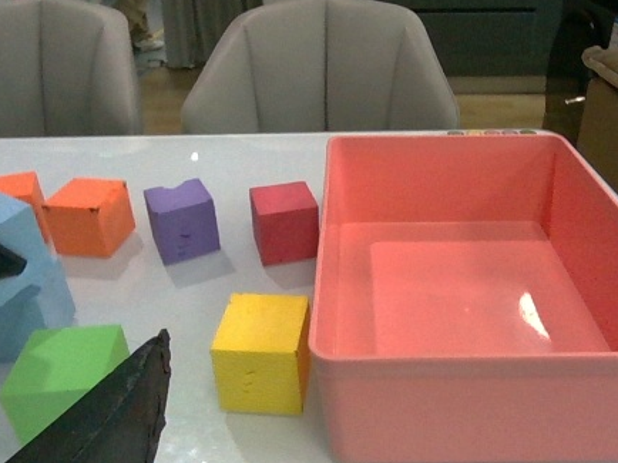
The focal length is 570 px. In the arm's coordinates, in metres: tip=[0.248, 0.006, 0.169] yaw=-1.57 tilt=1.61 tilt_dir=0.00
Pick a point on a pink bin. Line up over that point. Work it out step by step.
Pink bin: at (493, 415)
Going straight down, the gripper lands: below the image
Offset right in the image ≈ 0.081 m
Offset up in the image ≈ 0.167 m
Image right, in the arm's axes = (cos(yaw), sin(yaw)) = (cos(-1.57), sin(-1.57)) = (0.001, -1.000)
Image up, in the arm's axes = (-sin(yaw), cos(yaw)) = (1.000, 0.001)
Move = offset right × image right + offset up × image up = 0.081 × (0.001, -1.000) + 0.167 × (1.000, 0.001) = (0.167, -0.081) m
New position = tip + move = (0.248, 0.006) + (0.167, -0.081) = (0.415, -0.075) m
Distance to move = √(0.167² + (-0.081)²) = 0.186 m
Lined up before the move (within 0.02 m)? 0.186 ≥ 0.02, so no
